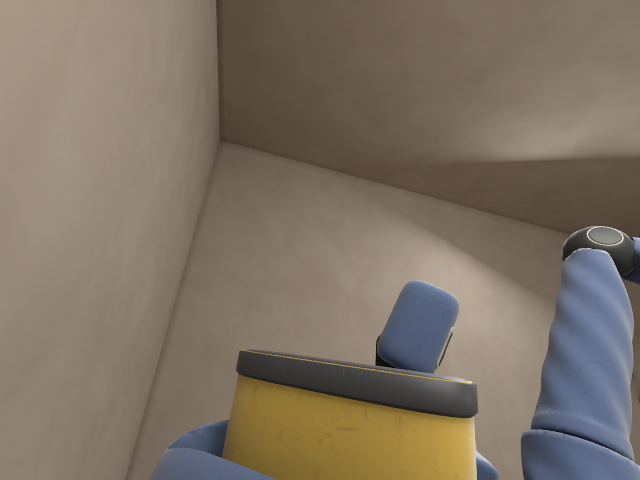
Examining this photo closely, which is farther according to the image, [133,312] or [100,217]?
[133,312]

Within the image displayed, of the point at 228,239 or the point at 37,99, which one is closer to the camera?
the point at 37,99

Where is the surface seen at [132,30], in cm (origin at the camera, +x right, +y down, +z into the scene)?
(-52.1, -58.2, 84.4)

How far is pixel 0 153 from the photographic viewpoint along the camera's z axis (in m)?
0.51

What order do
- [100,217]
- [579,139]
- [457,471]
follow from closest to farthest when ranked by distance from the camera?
[457,471] → [100,217] → [579,139]

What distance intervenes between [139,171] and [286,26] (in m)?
1.25

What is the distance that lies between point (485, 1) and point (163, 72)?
1.55 meters

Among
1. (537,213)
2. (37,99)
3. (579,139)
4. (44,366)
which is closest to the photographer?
(37,99)

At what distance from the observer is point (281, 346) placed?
7.872 feet

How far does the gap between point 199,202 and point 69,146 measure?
1801 mm

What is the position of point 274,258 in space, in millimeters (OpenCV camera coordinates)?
(-389, 158, 2598)

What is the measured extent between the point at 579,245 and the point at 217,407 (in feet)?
7.56

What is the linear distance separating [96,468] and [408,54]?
262.2 cm

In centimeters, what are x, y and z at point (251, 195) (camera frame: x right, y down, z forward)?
(-61.2, -39.8, 271.2)

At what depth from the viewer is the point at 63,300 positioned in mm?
786

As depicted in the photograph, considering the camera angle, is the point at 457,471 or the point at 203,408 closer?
the point at 457,471

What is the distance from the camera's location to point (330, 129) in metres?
2.49

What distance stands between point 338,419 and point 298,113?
2.37 metres

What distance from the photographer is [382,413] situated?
0.933ft

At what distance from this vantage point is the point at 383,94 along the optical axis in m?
2.10

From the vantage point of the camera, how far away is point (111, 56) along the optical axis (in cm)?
76.9

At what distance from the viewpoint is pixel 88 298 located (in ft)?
3.02

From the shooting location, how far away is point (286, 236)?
268.9cm
